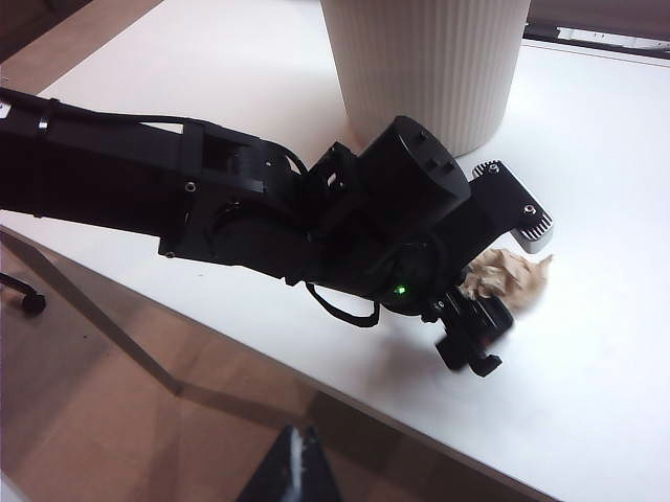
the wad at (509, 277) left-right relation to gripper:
Right
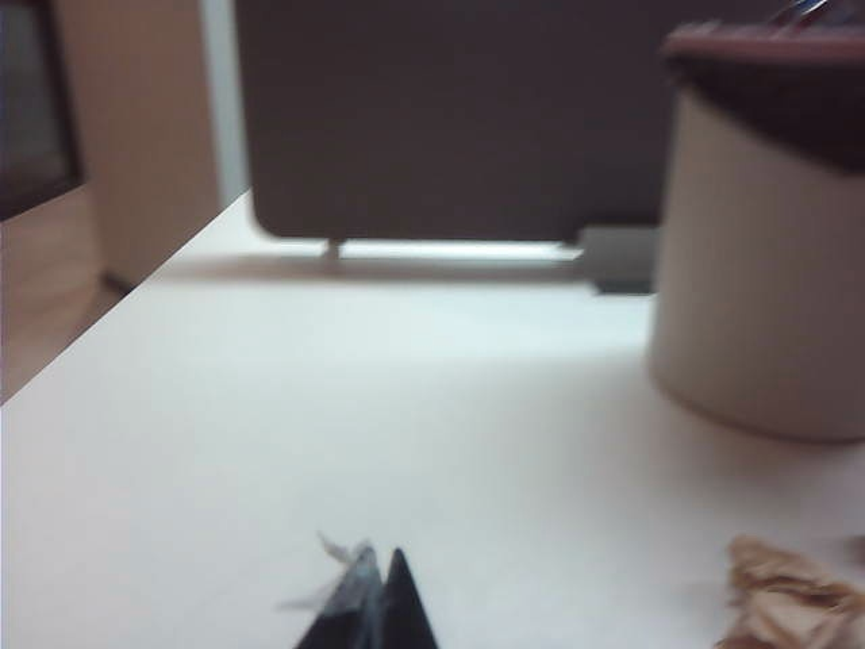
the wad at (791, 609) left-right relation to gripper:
Right
